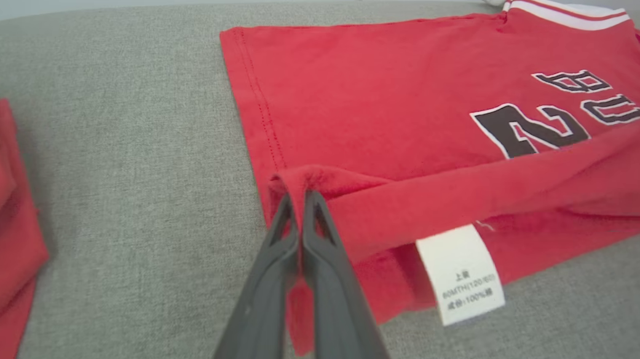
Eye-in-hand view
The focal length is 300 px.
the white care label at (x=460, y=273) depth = 11.4 centimeters.
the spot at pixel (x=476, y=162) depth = 17.4 centimeters.
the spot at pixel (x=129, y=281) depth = 12.4 centimeters.
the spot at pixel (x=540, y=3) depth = 27.4 centimeters.
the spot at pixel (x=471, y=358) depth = 13.2 centimeters.
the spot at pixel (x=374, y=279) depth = 13.0 centimeters.
